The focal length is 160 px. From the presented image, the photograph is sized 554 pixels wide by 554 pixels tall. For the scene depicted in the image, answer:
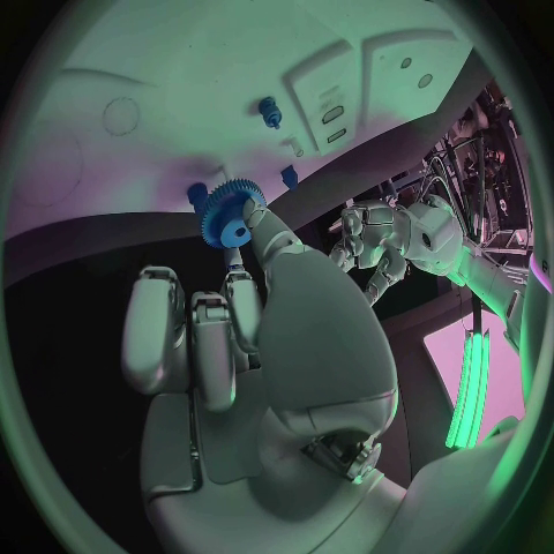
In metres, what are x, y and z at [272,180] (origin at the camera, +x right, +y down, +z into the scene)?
(0.000, -0.111, 0.210)

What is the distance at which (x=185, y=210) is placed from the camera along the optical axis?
0.175 metres

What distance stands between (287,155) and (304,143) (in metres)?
0.023

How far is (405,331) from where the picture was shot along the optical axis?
1.885 m

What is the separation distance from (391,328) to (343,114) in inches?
116.92

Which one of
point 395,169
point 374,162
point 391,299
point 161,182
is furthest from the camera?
point 391,299

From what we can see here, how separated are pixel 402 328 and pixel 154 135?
3030mm

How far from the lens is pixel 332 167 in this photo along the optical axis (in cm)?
24.4

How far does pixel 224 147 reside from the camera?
11.6 centimetres

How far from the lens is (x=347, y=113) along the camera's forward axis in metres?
0.112

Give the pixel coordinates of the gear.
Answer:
[231,218]

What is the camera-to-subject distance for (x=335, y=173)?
0.271m

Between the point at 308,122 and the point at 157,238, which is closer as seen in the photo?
the point at 308,122

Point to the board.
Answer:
(139, 69)

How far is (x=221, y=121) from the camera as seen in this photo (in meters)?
0.091

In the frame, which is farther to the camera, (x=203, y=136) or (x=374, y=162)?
(x=374, y=162)

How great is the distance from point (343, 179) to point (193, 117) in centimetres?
34.2

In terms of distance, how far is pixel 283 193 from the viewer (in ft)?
0.860

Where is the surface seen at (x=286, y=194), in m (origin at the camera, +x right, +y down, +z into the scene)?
(0.027, -0.128, 0.287)
